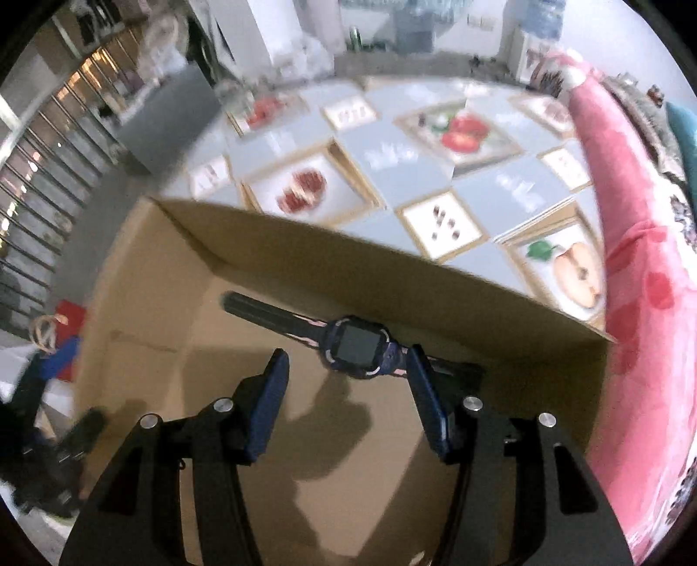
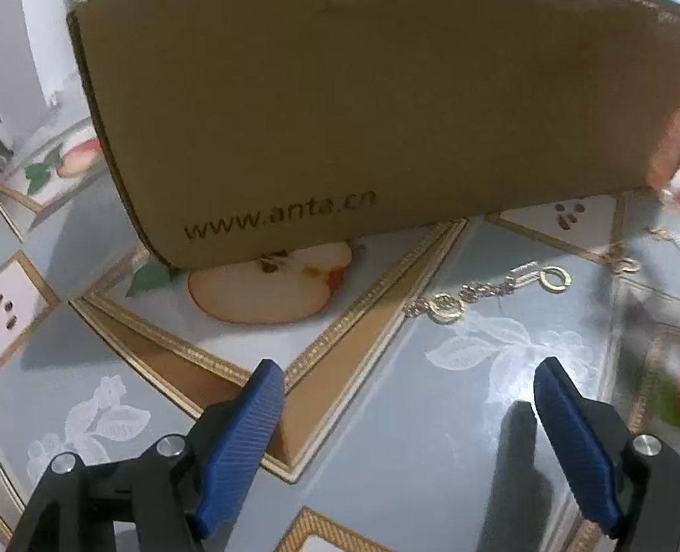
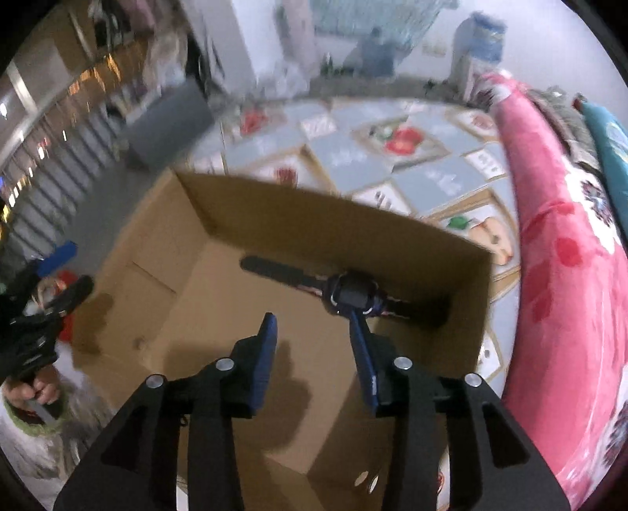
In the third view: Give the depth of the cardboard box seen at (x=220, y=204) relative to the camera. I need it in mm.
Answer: 243 mm
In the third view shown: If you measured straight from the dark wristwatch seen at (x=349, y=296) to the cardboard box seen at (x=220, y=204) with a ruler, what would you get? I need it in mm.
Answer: 165 mm
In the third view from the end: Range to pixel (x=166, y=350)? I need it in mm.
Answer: 211 mm
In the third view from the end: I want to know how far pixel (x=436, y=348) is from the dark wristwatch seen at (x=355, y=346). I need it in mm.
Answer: 62 mm
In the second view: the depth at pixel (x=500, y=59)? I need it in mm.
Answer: 120 mm
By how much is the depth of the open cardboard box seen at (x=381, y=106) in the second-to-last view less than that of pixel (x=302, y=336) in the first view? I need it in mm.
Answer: 86 mm
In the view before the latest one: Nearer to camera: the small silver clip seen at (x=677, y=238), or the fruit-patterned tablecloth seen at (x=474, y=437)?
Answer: The fruit-patterned tablecloth
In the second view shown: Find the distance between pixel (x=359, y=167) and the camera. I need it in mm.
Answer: 146 mm
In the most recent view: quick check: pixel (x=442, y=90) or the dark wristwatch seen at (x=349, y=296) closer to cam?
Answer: The dark wristwatch seen at (x=349, y=296)
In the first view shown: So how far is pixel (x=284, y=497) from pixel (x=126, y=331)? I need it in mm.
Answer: 192 mm
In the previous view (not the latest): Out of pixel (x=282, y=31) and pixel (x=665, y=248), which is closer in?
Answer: Pixel (x=282, y=31)
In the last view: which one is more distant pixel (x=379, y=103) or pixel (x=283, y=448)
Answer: Pixel (x=379, y=103)
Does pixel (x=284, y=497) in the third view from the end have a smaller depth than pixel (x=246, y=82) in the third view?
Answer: Yes
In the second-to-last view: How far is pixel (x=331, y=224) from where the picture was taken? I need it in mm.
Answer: 164 mm
